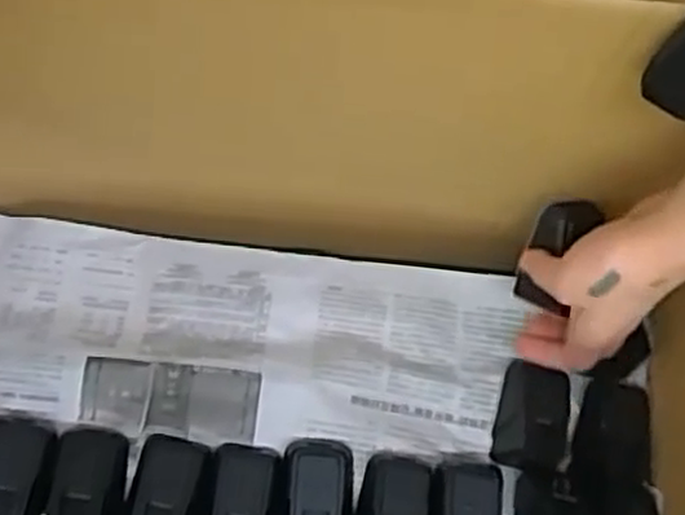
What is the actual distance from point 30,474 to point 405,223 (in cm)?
28.9

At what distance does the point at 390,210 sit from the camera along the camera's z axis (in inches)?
24.15

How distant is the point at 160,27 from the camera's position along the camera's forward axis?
1.909 ft

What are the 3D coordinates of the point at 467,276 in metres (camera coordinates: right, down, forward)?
(0.086, 0.013, 0.611)

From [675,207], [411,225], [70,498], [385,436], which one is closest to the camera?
[675,207]

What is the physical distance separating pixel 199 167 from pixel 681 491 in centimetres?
36.9

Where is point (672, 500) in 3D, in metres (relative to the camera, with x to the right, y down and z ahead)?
(0.197, 0.145, 0.531)

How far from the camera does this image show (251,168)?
0.62 meters

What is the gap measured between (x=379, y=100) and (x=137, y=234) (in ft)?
0.61

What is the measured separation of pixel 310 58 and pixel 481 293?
0.644 feet

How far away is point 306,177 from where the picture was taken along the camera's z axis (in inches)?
24.28

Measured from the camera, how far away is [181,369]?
555 millimetres

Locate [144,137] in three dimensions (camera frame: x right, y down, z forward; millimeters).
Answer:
(-136, -81, 602)

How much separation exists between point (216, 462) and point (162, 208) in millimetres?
193

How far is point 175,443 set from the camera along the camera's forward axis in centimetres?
52.6

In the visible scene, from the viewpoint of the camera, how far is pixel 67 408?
0.55 metres

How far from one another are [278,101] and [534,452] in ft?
0.93

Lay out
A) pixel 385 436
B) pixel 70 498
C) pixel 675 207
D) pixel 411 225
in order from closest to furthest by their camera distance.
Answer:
1. pixel 675 207
2. pixel 70 498
3. pixel 385 436
4. pixel 411 225

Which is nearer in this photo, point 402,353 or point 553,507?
point 553,507

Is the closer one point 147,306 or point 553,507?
point 553,507

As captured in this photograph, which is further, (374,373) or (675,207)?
(374,373)

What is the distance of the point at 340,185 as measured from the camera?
615 mm

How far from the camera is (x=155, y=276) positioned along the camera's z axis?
0.59m
